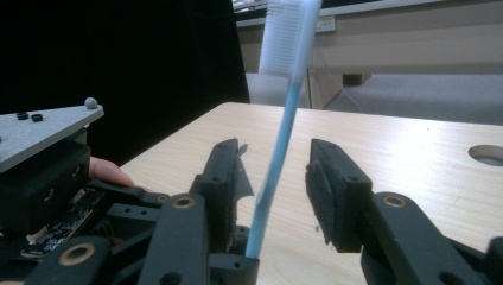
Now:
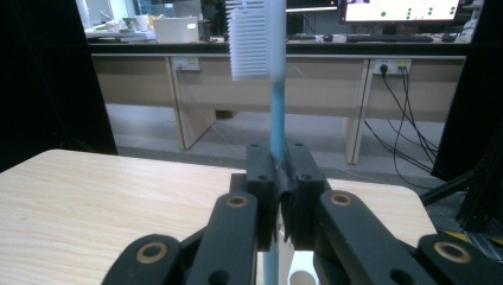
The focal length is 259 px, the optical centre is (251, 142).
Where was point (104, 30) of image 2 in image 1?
[239, 2]
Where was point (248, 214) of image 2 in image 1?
on the gripper
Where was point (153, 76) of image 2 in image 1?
hidden
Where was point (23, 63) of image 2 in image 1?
[185, 37]
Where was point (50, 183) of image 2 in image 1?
[236, 128]
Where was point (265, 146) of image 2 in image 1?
moved
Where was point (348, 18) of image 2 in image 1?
out of view
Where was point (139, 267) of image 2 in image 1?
on the gripper
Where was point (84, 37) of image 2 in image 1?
[231, 6]
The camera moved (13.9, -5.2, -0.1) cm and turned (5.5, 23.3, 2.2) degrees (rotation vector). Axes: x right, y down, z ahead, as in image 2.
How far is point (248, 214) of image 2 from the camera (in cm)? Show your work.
Same point in image 1: it moves with the camera, so can't triangulate
Depth by eye ~ 6.7 cm
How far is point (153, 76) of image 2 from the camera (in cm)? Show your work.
Same point in image 1: hidden, so can't triangulate
Depth by eye ~ 158.0 cm
